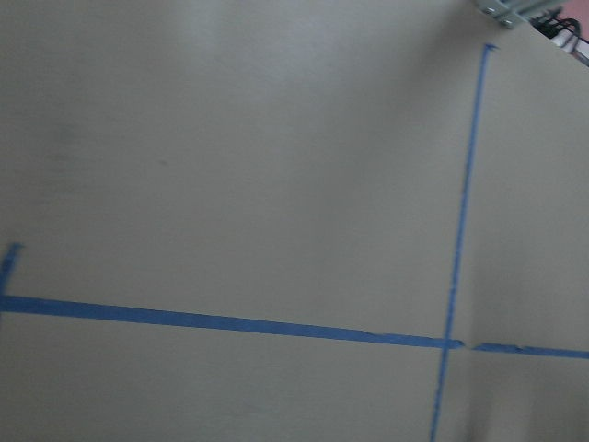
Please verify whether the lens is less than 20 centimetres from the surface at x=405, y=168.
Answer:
no
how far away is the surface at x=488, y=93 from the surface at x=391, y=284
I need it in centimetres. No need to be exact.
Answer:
They're about 28 centimetres apart.
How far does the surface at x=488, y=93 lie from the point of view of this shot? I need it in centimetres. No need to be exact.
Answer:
Somewhere near 53 centimetres.
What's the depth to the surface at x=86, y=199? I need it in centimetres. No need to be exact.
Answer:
The surface at x=86, y=199 sits about 29 centimetres away.
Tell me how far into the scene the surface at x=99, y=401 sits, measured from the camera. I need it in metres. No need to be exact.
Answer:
0.29 metres from the camera.
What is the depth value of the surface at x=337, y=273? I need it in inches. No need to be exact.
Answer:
It's 16 inches away.
